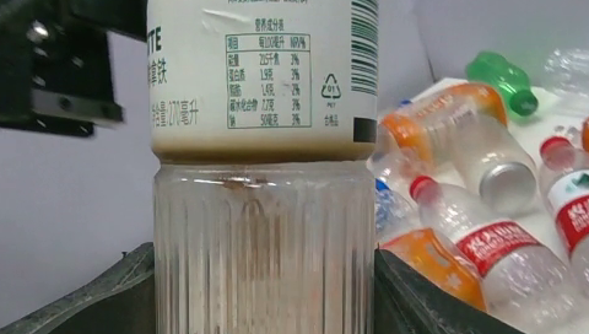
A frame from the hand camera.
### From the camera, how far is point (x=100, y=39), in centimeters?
24.2 centimeters

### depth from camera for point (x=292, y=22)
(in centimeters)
10.2 centimeters

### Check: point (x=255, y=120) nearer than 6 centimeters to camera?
No

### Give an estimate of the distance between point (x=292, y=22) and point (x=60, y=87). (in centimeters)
15.9 centimeters

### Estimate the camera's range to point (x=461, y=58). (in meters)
0.891 meters

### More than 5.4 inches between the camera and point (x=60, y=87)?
Yes

